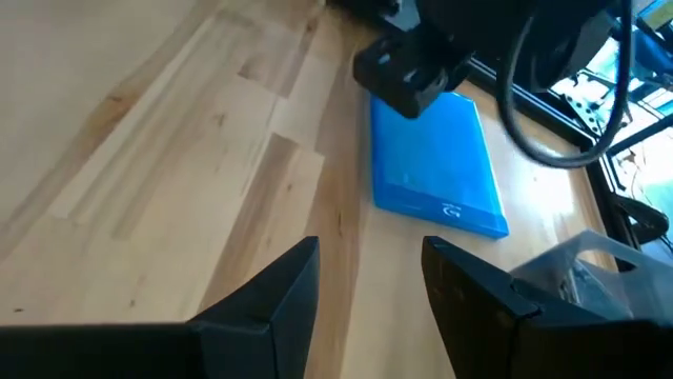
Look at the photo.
**What's the depth of pixel (233,198) in this frame, in inches?**
Depth: 8.6 in.

**What's the z-distance of the table seen at (367,247) from the camera, in inches?**
The table seen at (367,247) sits about 9.6 in away.

**Tell me which of pixel (395,354) and pixel (525,164) is more distant from the lens.**
It would be pixel (525,164).

**What is the depth value of pixel (218,267), in inches?**
It's about 7.6 in away.

**Is pixel (312,194) farther from the camera than pixel (526,125), or is it the other way around?**
Pixel (526,125), it's more distant.

**distance from camera to pixel (27,41), in inches?**
I'd say 8.1 in.

